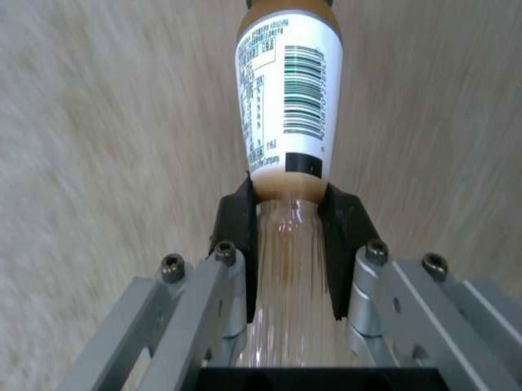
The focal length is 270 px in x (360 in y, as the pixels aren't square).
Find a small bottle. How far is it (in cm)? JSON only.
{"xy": [289, 49], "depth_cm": 10.9}
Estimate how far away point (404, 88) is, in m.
0.203
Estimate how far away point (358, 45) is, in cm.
21.6
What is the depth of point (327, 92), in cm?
11.5
